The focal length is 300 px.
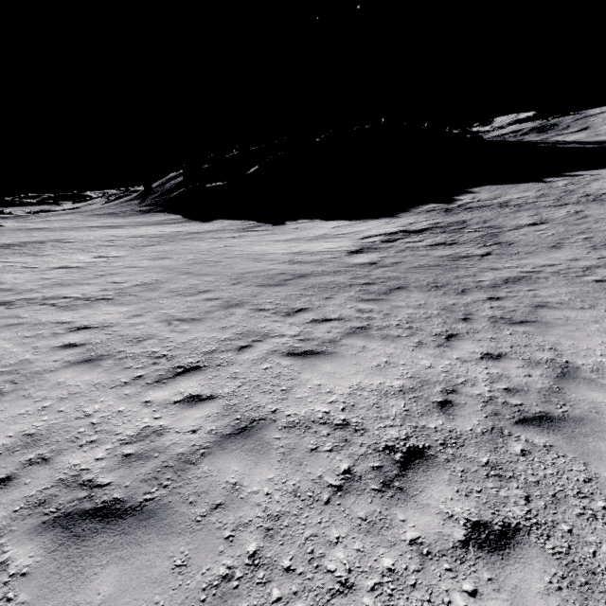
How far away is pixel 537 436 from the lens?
4.23m

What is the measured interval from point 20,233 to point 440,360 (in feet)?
147

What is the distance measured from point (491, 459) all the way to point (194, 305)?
8563mm

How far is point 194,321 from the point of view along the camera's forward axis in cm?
840

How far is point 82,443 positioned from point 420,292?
9.83 m

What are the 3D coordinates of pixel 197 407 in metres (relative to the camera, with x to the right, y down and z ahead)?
(-1.65, 1.63, 4.72)

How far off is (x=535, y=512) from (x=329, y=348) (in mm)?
4173

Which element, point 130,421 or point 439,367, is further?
point 439,367

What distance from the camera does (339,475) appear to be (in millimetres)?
3582

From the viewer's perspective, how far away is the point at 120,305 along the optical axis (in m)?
9.84

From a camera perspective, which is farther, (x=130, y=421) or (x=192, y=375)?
(x=192, y=375)

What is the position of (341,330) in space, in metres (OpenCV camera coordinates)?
(0.98, 0.71, 7.71)

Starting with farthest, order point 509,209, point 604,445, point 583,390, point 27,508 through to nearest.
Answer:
1. point 509,209
2. point 583,390
3. point 604,445
4. point 27,508

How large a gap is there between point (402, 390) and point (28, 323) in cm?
986

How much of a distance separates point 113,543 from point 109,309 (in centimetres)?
813

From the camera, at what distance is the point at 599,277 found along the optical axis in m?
11.1

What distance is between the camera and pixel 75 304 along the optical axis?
33.0ft

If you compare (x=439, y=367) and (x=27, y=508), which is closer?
(x=27, y=508)

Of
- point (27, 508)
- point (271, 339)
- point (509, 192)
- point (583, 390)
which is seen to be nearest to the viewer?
point (27, 508)

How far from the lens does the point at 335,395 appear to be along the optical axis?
5043mm

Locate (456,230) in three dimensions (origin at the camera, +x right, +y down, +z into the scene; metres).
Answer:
(10.81, -5.09, 21.30)

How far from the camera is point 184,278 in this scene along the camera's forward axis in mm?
13141

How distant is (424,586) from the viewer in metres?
2.58
